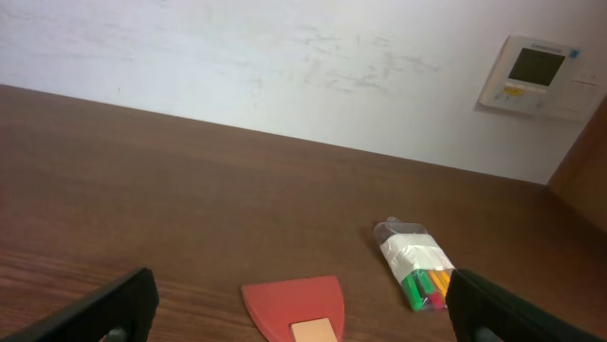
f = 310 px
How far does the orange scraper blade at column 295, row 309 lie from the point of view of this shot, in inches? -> 10.8
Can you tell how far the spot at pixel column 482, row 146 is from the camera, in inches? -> 24.5
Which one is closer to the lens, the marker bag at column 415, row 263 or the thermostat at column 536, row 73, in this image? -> marker bag
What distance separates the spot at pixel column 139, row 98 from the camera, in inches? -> 23.5
